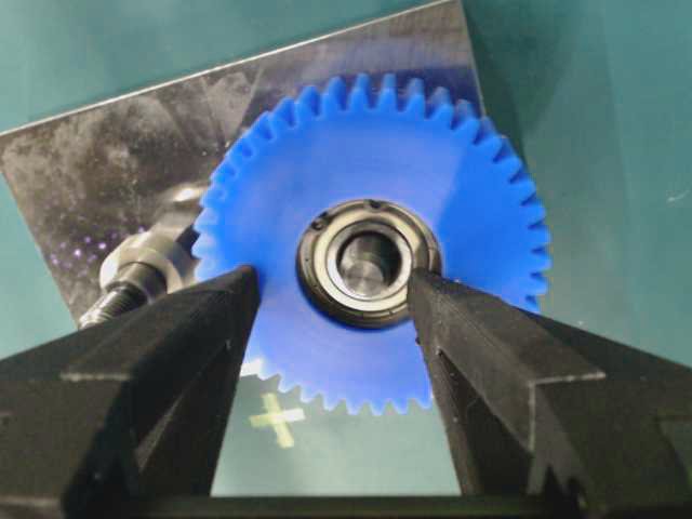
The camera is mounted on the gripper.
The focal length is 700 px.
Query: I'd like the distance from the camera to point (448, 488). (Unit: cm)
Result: about 28.7cm
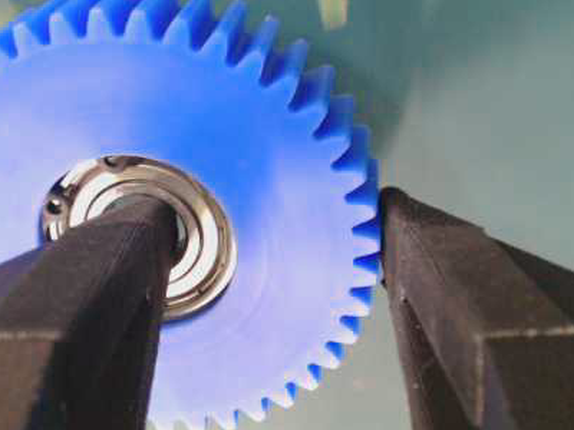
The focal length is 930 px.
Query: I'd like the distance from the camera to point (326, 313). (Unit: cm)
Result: about 15.9cm
